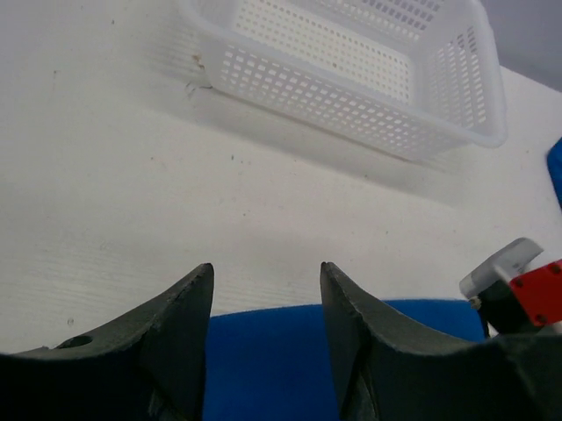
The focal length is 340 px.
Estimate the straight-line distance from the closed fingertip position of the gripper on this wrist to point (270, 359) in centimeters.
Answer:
15.7

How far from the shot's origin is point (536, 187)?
20.06 inches

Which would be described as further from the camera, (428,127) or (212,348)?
(428,127)

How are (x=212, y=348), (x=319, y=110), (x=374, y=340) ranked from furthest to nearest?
1. (x=319, y=110)
2. (x=212, y=348)
3. (x=374, y=340)

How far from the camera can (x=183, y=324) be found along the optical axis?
101 mm

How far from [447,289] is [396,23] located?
37.2 centimetres

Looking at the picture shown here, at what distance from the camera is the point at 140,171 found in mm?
312

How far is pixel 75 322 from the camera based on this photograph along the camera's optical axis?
252 millimetres

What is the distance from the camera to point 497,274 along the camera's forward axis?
137mm

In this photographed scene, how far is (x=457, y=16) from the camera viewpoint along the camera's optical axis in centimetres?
45.1

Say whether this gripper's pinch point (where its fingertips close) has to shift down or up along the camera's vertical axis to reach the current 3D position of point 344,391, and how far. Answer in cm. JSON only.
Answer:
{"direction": "down", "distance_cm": 2.7}

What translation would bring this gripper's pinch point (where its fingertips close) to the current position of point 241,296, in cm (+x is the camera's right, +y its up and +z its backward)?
(-3.2, -4.9, -15.2)

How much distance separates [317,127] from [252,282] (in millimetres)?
201

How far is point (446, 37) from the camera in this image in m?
0.46

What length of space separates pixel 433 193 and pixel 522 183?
0.593 ft

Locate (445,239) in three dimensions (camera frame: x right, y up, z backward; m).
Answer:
(0.191, -0.031, -0.408)

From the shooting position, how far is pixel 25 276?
25.2 cm

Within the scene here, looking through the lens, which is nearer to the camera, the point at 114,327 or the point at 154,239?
the point at 114,327

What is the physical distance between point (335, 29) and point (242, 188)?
295mm

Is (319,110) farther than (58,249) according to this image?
Yes

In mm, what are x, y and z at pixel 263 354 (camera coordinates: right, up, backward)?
(-18, -114, -274)

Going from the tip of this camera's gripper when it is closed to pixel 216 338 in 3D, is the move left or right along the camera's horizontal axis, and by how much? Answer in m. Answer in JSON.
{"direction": "left", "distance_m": 0.047}

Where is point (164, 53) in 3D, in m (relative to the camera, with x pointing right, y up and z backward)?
(-0.133, 0.174, -0.370)

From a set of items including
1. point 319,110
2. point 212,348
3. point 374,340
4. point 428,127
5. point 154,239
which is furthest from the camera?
point 319,110

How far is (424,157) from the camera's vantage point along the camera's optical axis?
1.350ft

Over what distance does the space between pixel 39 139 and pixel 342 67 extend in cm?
35.8

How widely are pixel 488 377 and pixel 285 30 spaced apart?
48.5 cm
